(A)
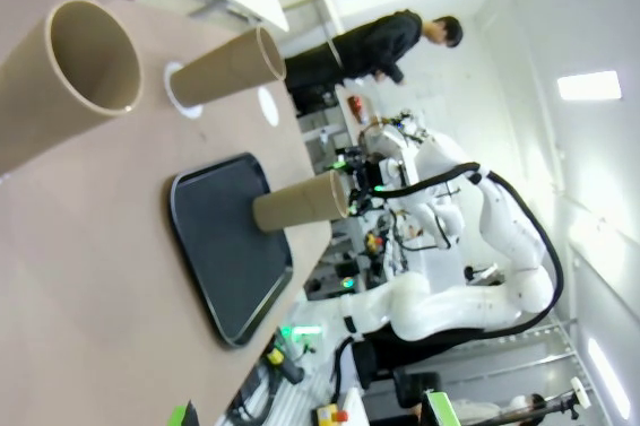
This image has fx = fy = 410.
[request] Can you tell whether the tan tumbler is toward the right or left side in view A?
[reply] left
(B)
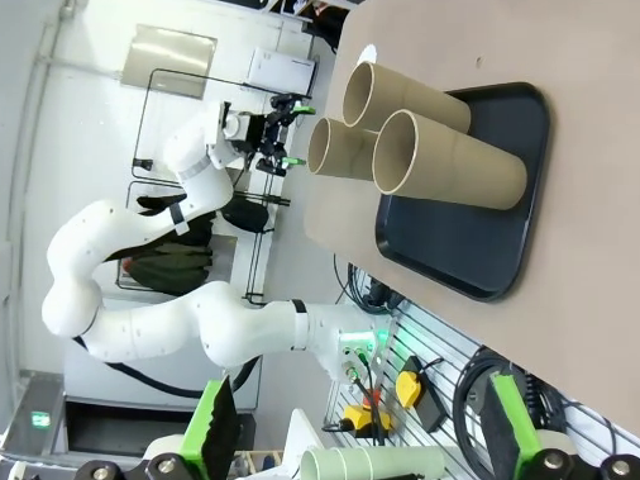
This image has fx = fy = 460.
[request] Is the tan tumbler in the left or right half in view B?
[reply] right
